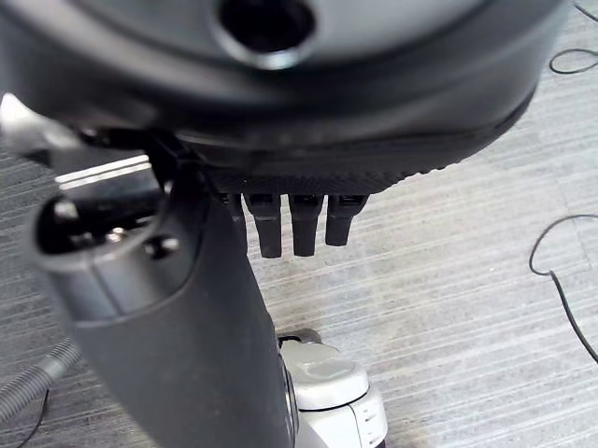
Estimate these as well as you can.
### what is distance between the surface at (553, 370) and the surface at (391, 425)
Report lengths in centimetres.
Close to 38.2 centimetres.

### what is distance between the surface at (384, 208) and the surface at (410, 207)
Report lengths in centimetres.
Close to 6.1 centimetres.

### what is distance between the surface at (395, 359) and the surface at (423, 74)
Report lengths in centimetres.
Close to 67.5 centimetres.

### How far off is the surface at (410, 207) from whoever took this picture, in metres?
Roughly 0.659 metres.

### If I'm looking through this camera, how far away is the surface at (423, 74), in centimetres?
4.8 centimetres or so.

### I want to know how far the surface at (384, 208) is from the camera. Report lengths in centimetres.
Maybe 65.8 centimetres.

